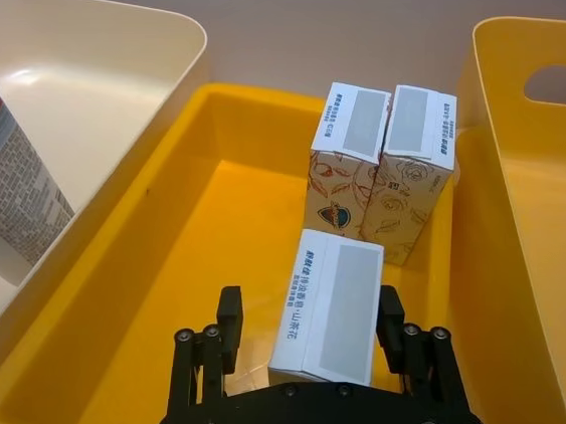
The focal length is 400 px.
### Identify whichever of the spot at (5, 172) and the small yellow bin located at (114, 313) lies farther from the camera. Reply in plain English.
The small yellow bin located at (114, 313) is deeper.

### distance from the spot at (168, 346) to the small yellow bin located at (114, 313), in mm? Reply in plain English.
My estimate is 39 mm.

### what is distance of the spot at (523, 272) to the camera
(Unit: mm) Reply in plain English.
It's about 144 mm away.

